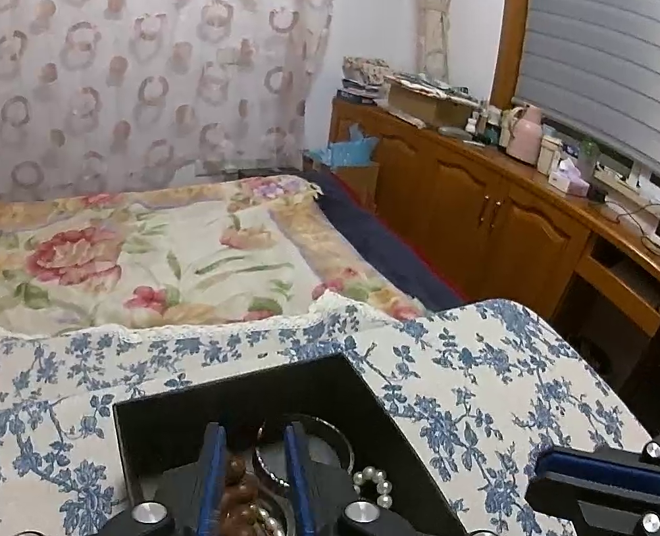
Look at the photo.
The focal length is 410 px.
### the depth at the spot at pixel (14, 196)? Give it in centimeters.
147.8 cm

### Checking: how far is the spot at pixel (102, 231) from my camera right now? Give it in centimeters.
96.5 cm

### distance camera the spot at pixel (11, 223)
Give it in centimeters.
91.1 cm

### Tell me the distance from the viewpoint to the spot at pixel (386, 273). Give it in centimeters.
100.3 cm

### Let me know the depth of the spot at pixel (417, 179). Give it in centimeters.
172.5 cm

### Not the pixel distance, the real one: how far is the spot at pixel (417, 179) from the spot at pixel (14, 196)? Give it in centimeters.
185.8 cm

### Can you measure the spot at pixel (270, 217) to the spot at pixel (11, 223)? Give it in centimeters.
77.9 cm

